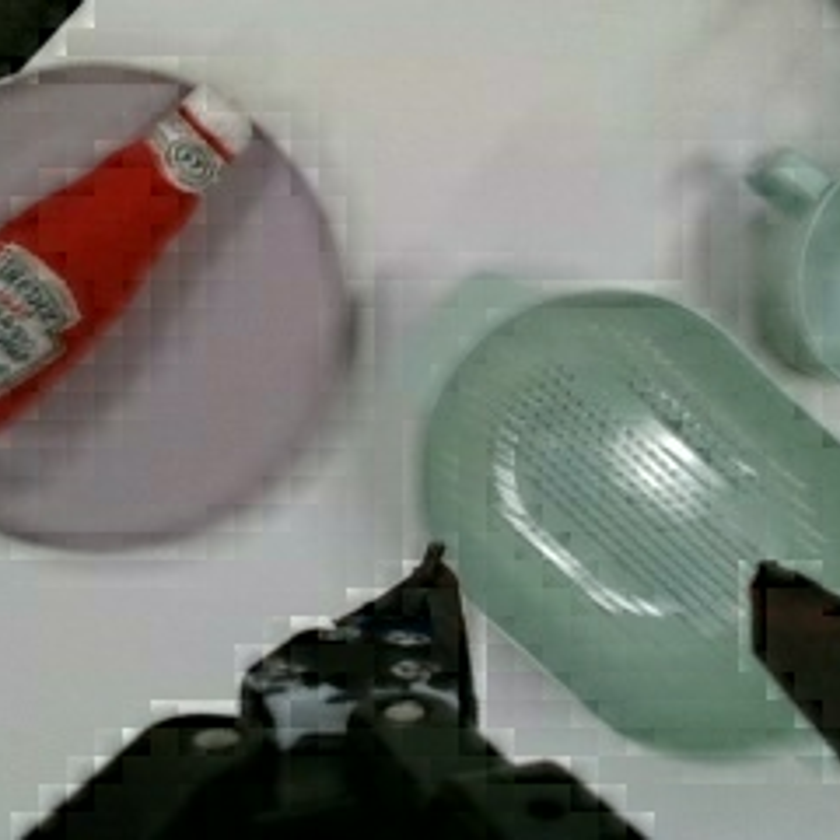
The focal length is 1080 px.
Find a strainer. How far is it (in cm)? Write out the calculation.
Location: (652, 509)
Edge pixels: (536, 658), (779, 391)
Apparent size = sqrt((779 - 536)^2 + (658 - 391)^2) = 361 px
Physical size ≈ 18.6 cm
Distance from the camera = focal length * physical size / apparent size = 1080 * 18.6 / 361 = 55.6 cm
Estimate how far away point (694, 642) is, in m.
0.56
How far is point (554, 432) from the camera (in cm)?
57.0
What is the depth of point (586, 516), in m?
0.57
